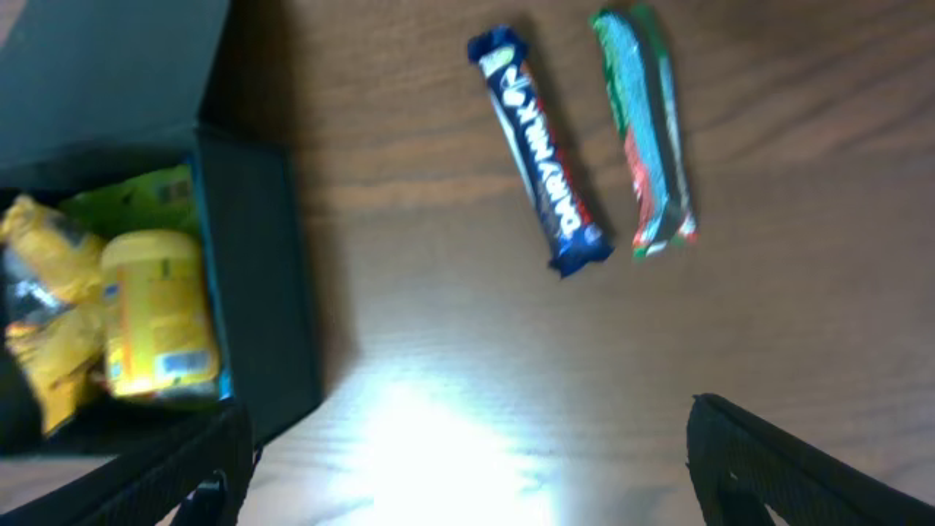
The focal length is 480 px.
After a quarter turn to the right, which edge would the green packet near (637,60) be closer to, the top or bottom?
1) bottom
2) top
1) bottom
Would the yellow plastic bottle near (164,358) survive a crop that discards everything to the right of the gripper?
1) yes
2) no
1) yes
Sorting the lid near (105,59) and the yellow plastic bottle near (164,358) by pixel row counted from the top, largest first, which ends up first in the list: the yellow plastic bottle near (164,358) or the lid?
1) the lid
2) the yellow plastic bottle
2) the yellow plastic bottle
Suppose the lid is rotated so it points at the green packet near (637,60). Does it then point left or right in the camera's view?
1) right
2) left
1) right
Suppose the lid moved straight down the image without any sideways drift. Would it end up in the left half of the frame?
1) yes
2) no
1) yes
